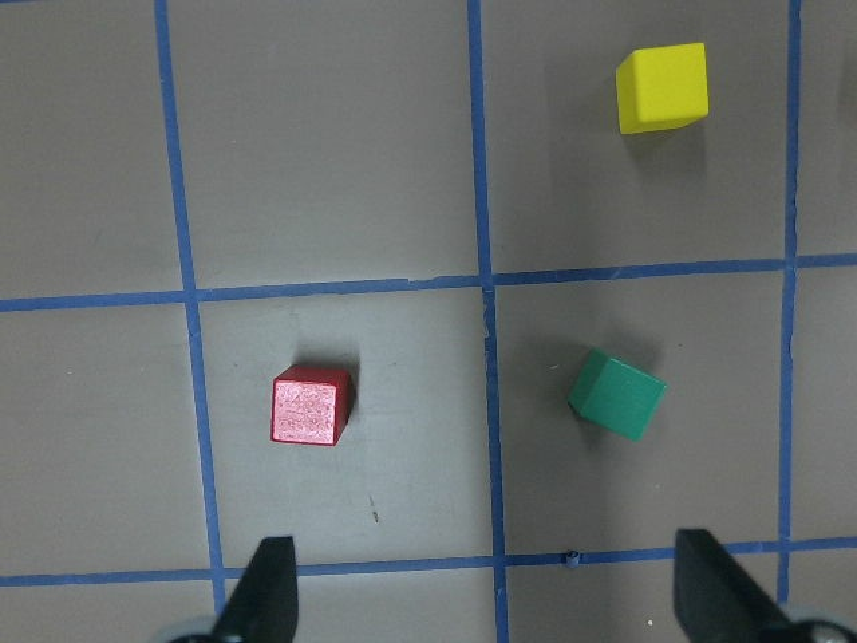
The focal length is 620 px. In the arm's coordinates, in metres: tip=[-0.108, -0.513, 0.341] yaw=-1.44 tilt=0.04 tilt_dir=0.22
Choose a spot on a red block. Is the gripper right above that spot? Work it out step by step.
Red block: at (311, 409)
Going straight down, the gripper lands at: (452, 360)
Gap right in the image ≈ -0.108 m
Gap up in the image ≈ -0.028 m
Image right, in the arm's axes = (cos(yaw), sin(yaw)) = (cos(-1.44), sin(-1.44)) = (0.130, -0.991)
Image up, in the arm's axes = (-sin(yaw), cos(yaw)) = (0.991, 0.130)
Move = gap right × image right + gap up × image up = -0.108 × (0.130, -0.991) + (-0.028) × (0.991, 0.130) = (-0.042, 0.103) m
Target = tip + move = (-0.108, -0.513) + (-0.042, 0.103) = (-0.150, -0.410) m
Length of the move = √((-0.042)² + 0.103²) = 0.111 m
Lined up (within 0.02 m)? 0.111 ≥ 0.02, so no
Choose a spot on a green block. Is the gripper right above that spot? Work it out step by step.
Green block: at (613, 395)
Going straight down, the gripper lands at: (452, 360)
Gap right in the image ≈ 0.119 m
Gap up in the image ≈ -0.022 m
Image right, in the arm's axes = (cos(yaw), sin(yaw)) = (cos(-1.44), sin(-1.44)) = (0.130, -0.991)
Image up, in the arm's axes = (-sin(yaw), cos(yaw)) = (0.991, 0.130)
Move = gap right × image right + gap up × image up = 0.119 × (0.130, -0.991) + (-0.022) × (0.991, 0.130) = (-0.006, -0.121) m
Target = tip + move = (-0.108, -0.513) + (-0.006, -0.121) = (-0.114, -0.634) m
Length of the move = √((-0.006)² + (-0.121)²) = 0.121 m
Lined up (within 0.02 m)? 0.121 ≥ 0.02, so no
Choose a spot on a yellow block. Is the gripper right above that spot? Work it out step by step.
Yellow block: at (662, 81)
Going straight down, the gripper lands at: (452, 360)
Gap right in the image ≈ 0.150 m
Gap up in the image ≈ 0.203 m
Image right, in the arm's axes = (cos(yaw), sin(yaw)) = (cos(-1.44), sin(-1.44)) = (0.130, -0.991)
Image up, in the arm's axes = (-sin(yaw), cos(yaw)) = (0.991, 0.130)
Move = gap right × image right + gap up × image up = 0.150 × (0.130, -0.991) + 0.203 × (0.991, 0.130) = (0.221, -0.122) m
Target = tip + move = (-0.108, -0.513) + (0.221, -0.122) = (0.113, -0.635) m
Length of the move = √(0.221² + (-0.122)²) = 0.252 m
Lined up (within 0.02 m)? 0.252 ≥ 0.02, so no
